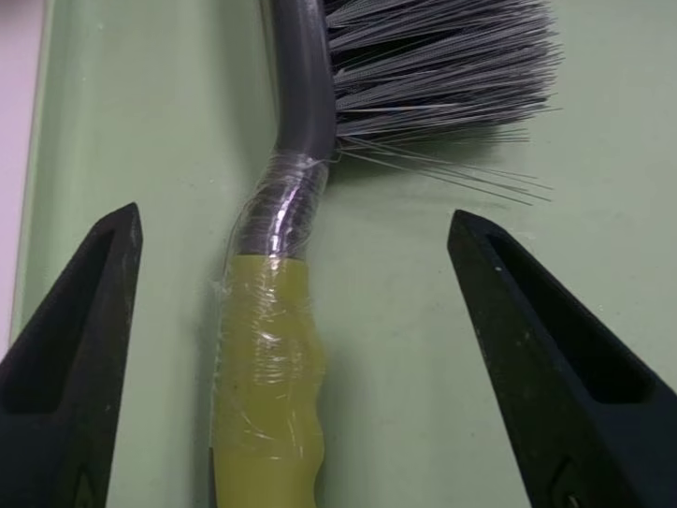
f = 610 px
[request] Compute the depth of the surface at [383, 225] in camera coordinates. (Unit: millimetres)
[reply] 187 millimetres
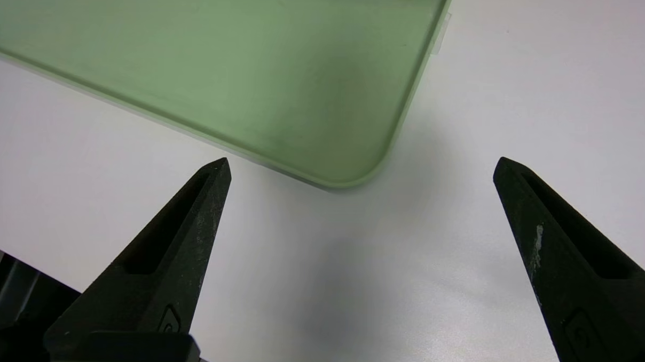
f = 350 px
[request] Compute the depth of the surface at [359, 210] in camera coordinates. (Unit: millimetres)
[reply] 231 millimetres
